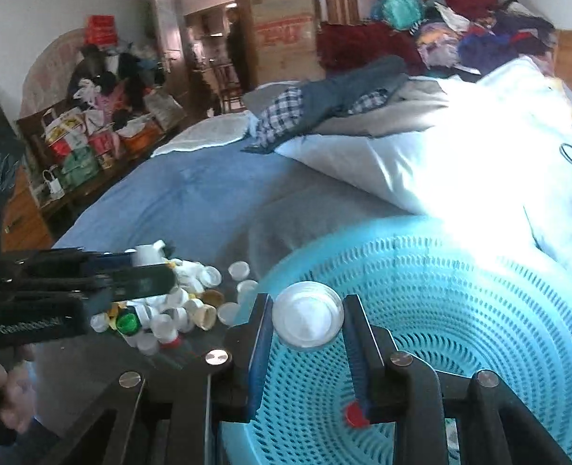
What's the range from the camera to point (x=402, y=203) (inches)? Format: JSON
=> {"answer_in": 21.8}
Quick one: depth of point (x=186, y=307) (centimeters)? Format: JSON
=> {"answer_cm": 35.9}
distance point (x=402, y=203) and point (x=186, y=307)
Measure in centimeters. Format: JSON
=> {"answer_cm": 44.4}
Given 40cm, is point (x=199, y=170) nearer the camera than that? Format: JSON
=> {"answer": false}
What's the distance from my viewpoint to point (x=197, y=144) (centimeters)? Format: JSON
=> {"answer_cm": 108.0}
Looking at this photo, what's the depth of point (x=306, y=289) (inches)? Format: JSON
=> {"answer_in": 4.4}
